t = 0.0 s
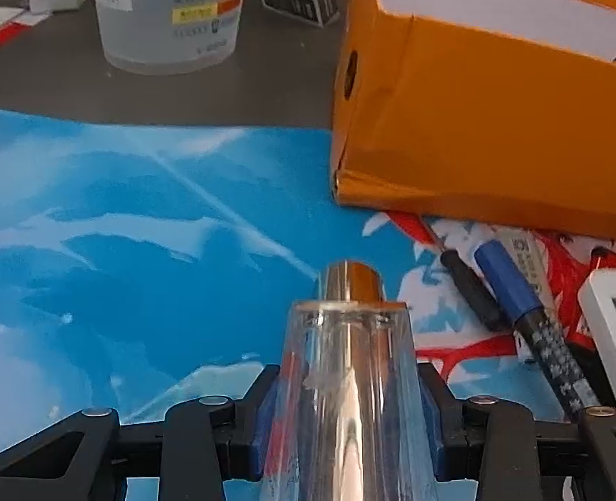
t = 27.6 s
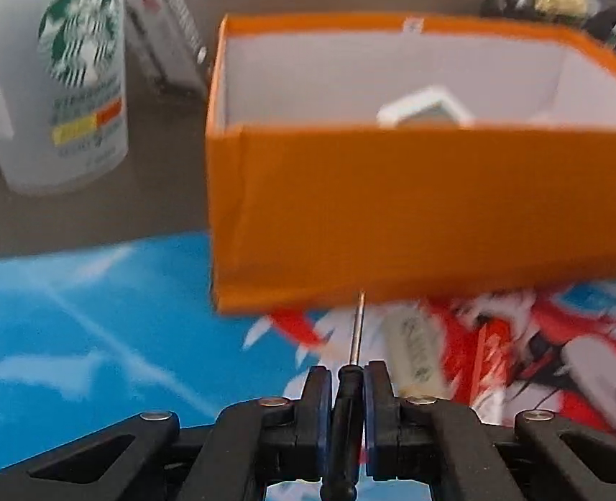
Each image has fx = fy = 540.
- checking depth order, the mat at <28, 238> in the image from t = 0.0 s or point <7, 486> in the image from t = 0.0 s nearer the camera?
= point <7, 486> in the image from t = 0.0 s
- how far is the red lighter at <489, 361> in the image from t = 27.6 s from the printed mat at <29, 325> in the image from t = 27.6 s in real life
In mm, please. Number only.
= 237
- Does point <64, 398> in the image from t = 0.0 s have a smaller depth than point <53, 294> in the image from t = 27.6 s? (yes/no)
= Yes
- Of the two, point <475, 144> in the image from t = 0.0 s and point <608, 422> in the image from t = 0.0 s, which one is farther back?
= point <475, 144> in the image from t = 0.0 s
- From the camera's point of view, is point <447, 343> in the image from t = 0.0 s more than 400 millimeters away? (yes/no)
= No
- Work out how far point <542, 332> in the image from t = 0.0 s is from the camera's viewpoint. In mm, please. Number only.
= 195
